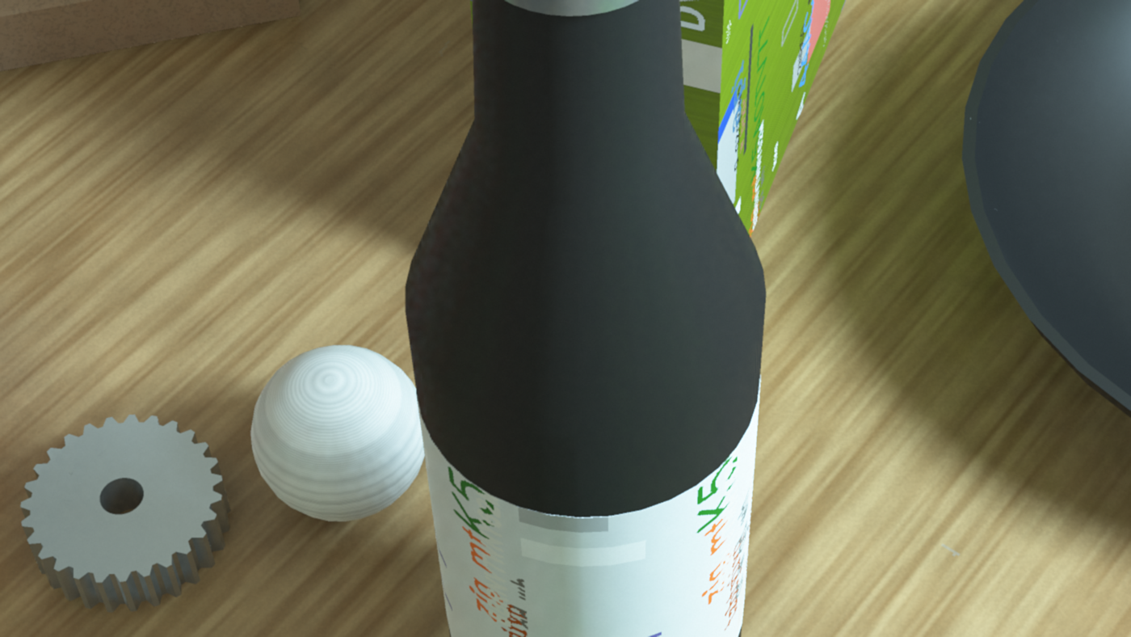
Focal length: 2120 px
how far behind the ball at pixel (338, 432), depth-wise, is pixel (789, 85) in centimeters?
7.6 cm

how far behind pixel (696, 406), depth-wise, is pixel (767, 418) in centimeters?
16.8 cm

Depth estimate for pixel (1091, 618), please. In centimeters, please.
46.8 cm

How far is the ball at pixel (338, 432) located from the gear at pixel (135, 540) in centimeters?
5.4 cm

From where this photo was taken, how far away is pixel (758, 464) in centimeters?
49.6 cm

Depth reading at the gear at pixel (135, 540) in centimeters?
47.3 cm

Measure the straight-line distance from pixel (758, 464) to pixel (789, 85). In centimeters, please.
10.2 cm

